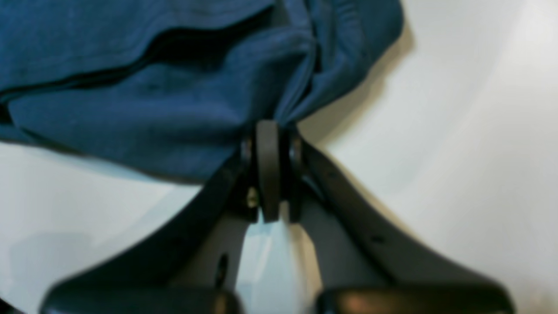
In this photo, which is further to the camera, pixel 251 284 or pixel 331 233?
pixel 251 284

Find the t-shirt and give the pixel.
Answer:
(152, 108)

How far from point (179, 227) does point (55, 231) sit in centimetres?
11.6

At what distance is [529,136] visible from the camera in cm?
10.6

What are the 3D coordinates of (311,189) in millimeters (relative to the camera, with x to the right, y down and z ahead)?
(11, 11, 81)

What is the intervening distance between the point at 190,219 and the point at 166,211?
66mm

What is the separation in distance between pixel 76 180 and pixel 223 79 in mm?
94

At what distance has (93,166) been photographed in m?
0.122

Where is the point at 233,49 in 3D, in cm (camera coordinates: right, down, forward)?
(-2.2, -5.0, 11.0)

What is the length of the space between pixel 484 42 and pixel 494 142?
0.147ft

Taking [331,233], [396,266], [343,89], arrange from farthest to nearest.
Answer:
[343,89]
[331,233]
[396,266]

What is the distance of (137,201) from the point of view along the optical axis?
0.121 m

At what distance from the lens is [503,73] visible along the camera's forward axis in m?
0.104

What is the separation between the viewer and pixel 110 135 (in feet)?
0.360

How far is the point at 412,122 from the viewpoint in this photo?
109 mm

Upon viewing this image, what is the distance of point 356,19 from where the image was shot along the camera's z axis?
10.1 cm

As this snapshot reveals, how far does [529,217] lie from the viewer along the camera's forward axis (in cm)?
10.9

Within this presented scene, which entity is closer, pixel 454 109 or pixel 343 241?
pixel 343 241
